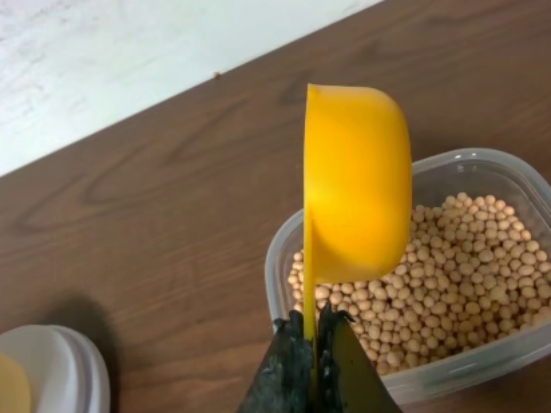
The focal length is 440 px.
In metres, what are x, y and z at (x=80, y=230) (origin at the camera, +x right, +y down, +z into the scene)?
(-0.198, 0.024, 0.455)

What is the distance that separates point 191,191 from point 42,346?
6.96 inches

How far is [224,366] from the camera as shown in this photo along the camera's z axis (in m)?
0.309

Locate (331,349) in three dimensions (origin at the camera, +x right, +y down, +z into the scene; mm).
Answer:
(10, 25, 76)

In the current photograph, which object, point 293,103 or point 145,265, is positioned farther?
point 293,103

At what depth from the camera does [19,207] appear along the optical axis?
0.519 meters

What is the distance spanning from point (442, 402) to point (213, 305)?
17.7cm

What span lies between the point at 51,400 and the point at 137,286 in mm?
106

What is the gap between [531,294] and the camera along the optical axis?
0.213 meters

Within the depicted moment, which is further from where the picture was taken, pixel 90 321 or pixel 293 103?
pixel 293 103

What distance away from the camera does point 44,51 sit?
462mm

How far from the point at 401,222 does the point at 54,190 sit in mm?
500

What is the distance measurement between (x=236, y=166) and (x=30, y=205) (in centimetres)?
26.4

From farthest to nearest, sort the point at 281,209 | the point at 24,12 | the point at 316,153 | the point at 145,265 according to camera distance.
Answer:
the point at 24,12
the point at 145,265
the point at 281,209
the point at 316,153

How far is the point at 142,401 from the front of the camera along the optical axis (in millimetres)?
318

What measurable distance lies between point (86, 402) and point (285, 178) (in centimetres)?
22.7

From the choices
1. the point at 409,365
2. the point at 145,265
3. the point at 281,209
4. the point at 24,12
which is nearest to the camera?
the point at 409,365

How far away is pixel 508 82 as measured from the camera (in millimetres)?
354

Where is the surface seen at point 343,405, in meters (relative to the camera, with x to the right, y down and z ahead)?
(0.009, 0.028, 0.060)

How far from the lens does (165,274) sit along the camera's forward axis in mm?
378

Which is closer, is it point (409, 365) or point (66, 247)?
point (409, 365)

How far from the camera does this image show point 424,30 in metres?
0.430

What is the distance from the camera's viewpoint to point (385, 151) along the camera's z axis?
10.1cm
